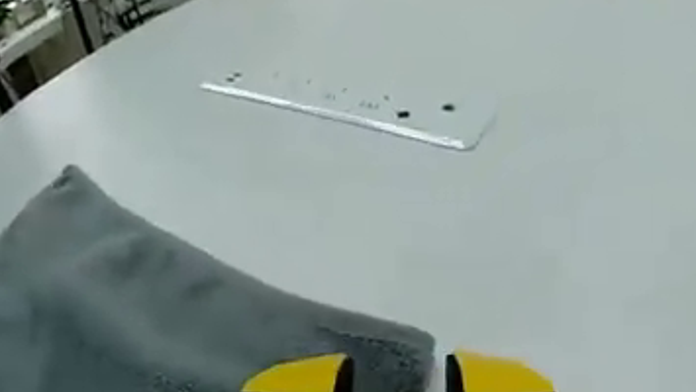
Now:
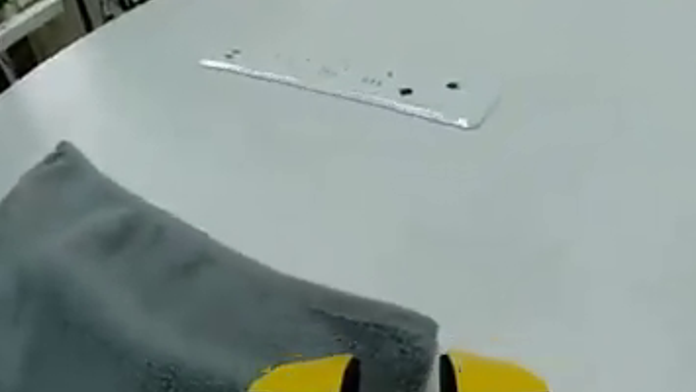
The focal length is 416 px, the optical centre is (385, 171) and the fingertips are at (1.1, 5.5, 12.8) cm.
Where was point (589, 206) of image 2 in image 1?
[578, 223]
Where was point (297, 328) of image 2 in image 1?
[304, 346]
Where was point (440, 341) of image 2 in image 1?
[437, 356]
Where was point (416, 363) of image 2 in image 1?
[414, 375]
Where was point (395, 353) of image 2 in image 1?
[394, 366]
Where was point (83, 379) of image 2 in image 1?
out of view
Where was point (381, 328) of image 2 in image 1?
[382, 343]
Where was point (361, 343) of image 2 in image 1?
[363, 359]
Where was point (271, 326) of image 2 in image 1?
[280, 344]
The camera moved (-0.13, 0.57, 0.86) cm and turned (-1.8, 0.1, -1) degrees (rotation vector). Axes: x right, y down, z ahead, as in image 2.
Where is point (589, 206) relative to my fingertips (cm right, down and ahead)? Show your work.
In image 1: (578, 223)
Lens distortion: too large to triangulate
Depth by eye ~ 19.1 cm
Right of the camera ~ 10.2 cm
Down from the camera ~ 1.8 cm
Offset = (right, down, depth) - fingertips = (10.2, 1.8, 19.1) - (1.1, 5.5, 12.8) = (9.1, -3.7, 6.3) cm
Would closing now pinch that exact spot? no
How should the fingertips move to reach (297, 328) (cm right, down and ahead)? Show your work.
In image 1: (304, 346)
Lens distortion: too large to triangulate
Depth by eye ~ 14.9 cm
Right of the camera ~ -3.4 cm
Down from the camera ~ 6.0 cm
Offset = (right, down, depth) - fingertips = (-3.4, 6.0, 14.9) - (1.1, 5.5, 12.8) = (-4.5, 0.5, 2.1) cm
Would closing now pinch that exact spot? no
